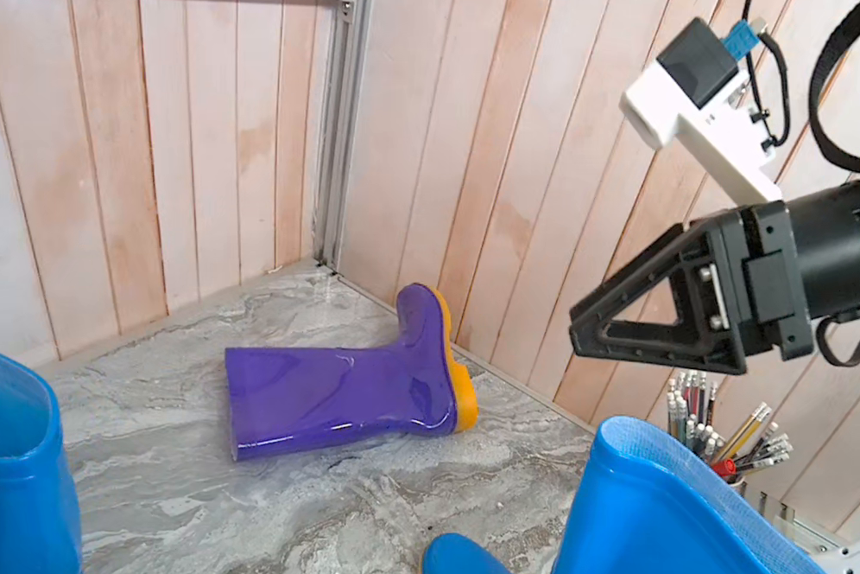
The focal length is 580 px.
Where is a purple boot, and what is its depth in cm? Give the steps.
Location: (310, 396)
Edges: (229, 383), (451, 356)
Size in the image = sqrt((451 - 229)^2 + (383 - 356)^2) = 224 px
Physical size: about 24.9 cm
Depth = focal length * physical size / size in the image = 580 * 24.9 / 224 = 64.5 cm
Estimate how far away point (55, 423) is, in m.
0.257
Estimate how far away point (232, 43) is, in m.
0.666
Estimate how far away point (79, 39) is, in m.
0.529
